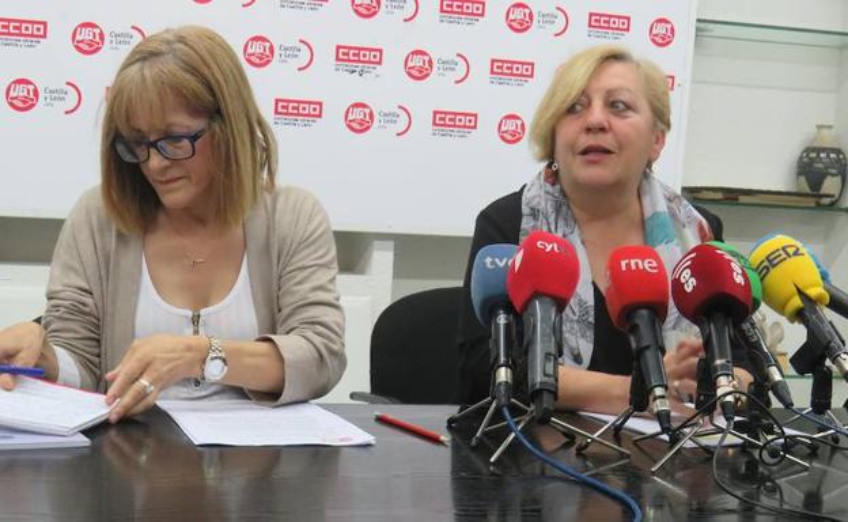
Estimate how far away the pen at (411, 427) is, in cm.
142.3
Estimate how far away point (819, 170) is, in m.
3.471
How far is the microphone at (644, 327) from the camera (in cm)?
114.4
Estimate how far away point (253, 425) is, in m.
1.396
